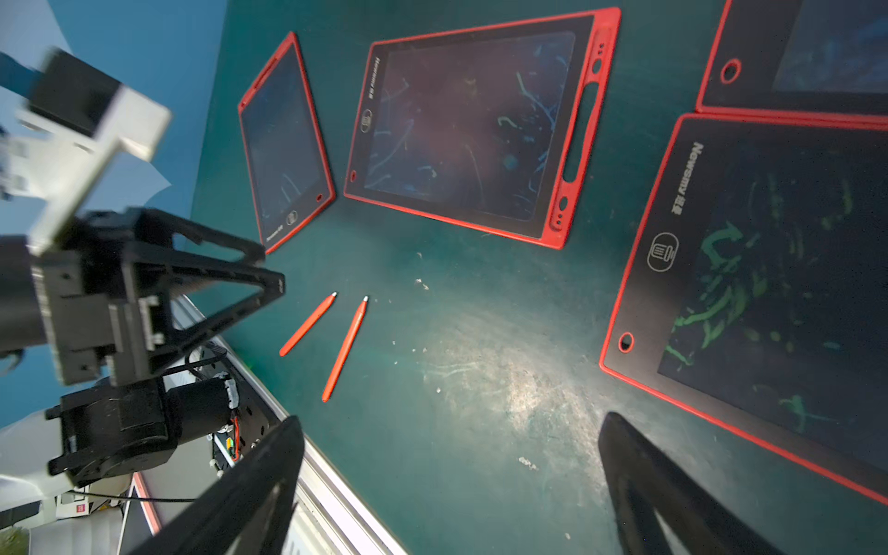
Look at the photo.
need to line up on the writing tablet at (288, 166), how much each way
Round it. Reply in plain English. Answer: Relative to where the gripper currently aims, the writing tablet at (288, 166) lies 0.20 m to the left and 0.02 m up.
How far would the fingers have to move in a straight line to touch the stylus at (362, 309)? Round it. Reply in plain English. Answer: The distance separating the stylus at (362, 309) from the fingertips is 0.22 m.
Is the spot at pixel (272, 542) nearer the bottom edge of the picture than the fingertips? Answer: Yes.
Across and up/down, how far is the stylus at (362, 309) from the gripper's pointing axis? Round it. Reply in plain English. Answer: To center the stylus at (362, 309) on the tool axis, the gripper moves 0.09 m to the left and 0.08 m down.
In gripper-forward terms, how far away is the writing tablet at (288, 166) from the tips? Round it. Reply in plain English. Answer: The axial distance from the jaws to the writing tablet at (288, 166) is 0.33 m.
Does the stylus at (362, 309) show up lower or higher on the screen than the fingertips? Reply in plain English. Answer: The stylus at (362, 309) is higher in the shot.
